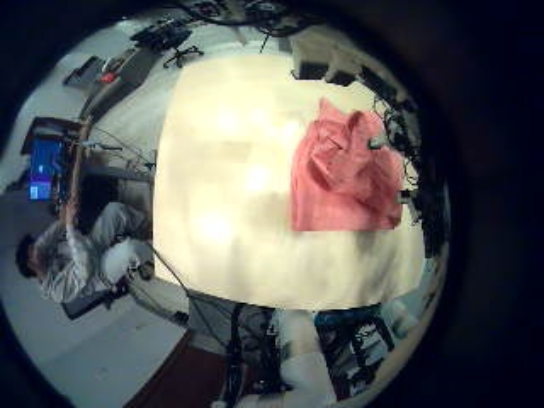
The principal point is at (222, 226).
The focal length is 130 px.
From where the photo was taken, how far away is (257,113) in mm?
221

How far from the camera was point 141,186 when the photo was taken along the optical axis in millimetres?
1264

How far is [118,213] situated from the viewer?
0.750 metres

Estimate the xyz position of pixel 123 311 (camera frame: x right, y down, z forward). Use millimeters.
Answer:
(-1287, 1118, 1165)

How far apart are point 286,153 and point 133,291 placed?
215.1cm

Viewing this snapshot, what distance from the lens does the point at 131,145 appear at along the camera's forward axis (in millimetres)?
1274

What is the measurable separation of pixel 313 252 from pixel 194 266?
0.278 meters

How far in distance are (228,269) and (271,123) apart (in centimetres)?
34.5

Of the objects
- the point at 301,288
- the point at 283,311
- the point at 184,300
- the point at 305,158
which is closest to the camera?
the point at 305,158

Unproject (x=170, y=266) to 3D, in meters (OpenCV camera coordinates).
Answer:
(-0.144, 0.112, 0.331)

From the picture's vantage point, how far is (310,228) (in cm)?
19.9

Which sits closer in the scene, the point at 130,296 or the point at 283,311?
the point at 283,311

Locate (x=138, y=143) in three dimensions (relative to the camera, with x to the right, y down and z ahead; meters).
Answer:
(-1.058, -1.046, 1.236)

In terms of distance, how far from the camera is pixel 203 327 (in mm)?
535

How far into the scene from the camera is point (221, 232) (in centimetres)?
27.8

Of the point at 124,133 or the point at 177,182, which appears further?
the point at 124,133

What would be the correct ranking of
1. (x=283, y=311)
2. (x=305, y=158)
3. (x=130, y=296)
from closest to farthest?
1. (x=305, y=158)
2. (x=283, y=311)
3. (x=130, y=296)

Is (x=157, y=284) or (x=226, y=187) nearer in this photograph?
(x=226, y=187)

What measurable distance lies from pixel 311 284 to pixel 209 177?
337mm

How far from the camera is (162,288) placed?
4.249ft

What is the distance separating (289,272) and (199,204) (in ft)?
0.828

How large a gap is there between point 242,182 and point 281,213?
0.332 ft

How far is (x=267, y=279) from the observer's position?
263 mm
